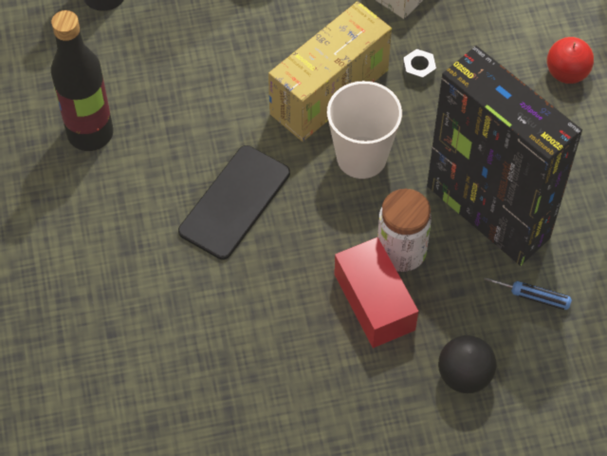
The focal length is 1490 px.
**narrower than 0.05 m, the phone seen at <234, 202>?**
No

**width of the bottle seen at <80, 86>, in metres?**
Side to side, the width of the bottle seen at <80, 86> is about 0.06 m.

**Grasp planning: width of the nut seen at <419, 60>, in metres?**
The real-world width of the nut seen at <419, 60> is close to 0.04 m.

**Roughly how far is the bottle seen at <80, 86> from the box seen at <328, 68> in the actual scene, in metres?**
The bottle seen at <80, 86> and the box seen at <328, 68> are 0.31 m apart.

